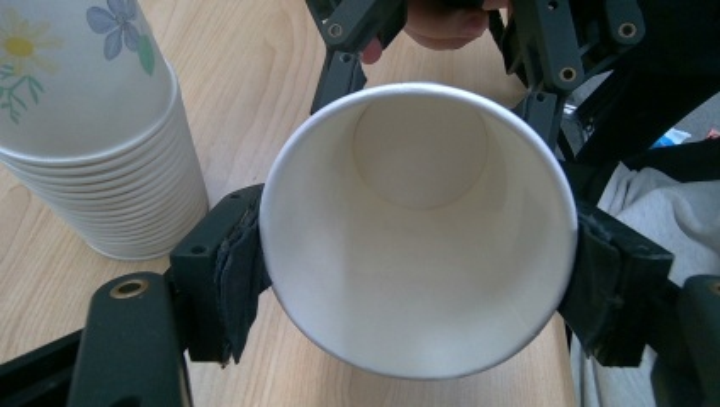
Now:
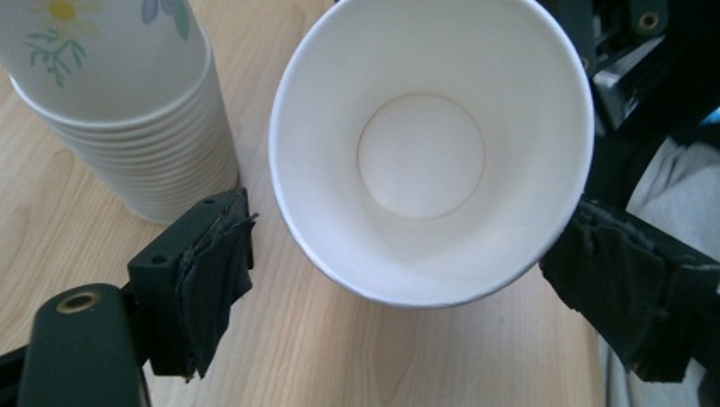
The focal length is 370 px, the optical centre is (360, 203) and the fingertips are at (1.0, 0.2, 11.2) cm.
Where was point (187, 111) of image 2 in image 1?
[152, 144]
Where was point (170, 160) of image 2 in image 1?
[134, 194]
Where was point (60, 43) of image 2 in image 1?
[15, 79]
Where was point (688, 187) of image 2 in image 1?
[641, 207]
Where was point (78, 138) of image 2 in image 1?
[34, 174]
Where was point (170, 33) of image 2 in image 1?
[134, 68]
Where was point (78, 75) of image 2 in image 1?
[35, 110]
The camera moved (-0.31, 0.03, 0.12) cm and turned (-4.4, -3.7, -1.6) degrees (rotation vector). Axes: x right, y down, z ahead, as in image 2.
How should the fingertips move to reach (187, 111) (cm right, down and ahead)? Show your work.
In image 1: (152, 144)
Lens distortion: small
Without the rotation = (152, 144) rotated by (4.4, 3.7, 1.6) degrees = (182, 112)
Shift in x = 182 - 187 = -5 px, too small to triangulate
Depth: about 15.1 cm
Right of the camera = (x - centre x) * depth / focal length = (187 - 360) * 15.1 / 370 = -7.1 cm
Down from the camera = (y - centre y) * depth / focal length = (111 - 203) * 15.1 / 370 = -3.8 cm
Offset = (right, down, depth) - fingertips = (-7.1, -3.8, 15.1) - (1.0, 0.2, 11.2) = (-8.1, -4.0, 3.9) cm
Between the fingers? no
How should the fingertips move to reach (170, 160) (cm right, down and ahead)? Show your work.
In image 1: (134, 194)
Lens distortion: small
Without the rotation = (134, 194) rotated by (4.4, 3.7, 1.6) degrees = (165, 160)
Shift in x = 165 - 170 = -5 px, too small to triangulate
Depth: about 16.6 cm
Right of the camera = (x - centre x) * depth / focal length = (170 - 360) * 16.6 / 370 = -8.5 cm
Down from the camera = (y - centre y) * depth / focal length = (160 - 203) * 16.6 / 370 = -1.9 cm
Offset = (right, down, depth) - fingertips = (-8.5, -1.9, 16.6) - (1.0, 0.2, 11.2) = (-9.5, -2.1, 5.4) cm
Between the fingers? no
